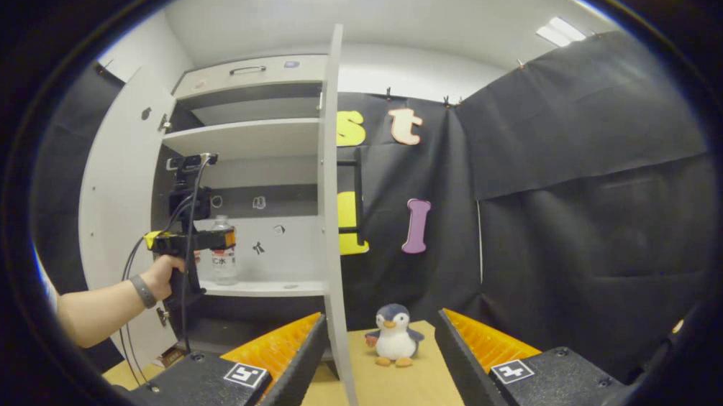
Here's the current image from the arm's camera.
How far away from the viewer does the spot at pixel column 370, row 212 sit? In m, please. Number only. 1.023
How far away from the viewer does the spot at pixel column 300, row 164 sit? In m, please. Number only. 0.783
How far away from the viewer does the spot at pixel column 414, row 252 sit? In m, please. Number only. 1.062
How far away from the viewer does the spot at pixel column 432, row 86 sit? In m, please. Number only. 1.335
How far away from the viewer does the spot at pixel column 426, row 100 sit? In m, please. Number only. 1.220
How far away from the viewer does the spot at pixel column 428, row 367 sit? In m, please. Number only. 0.552
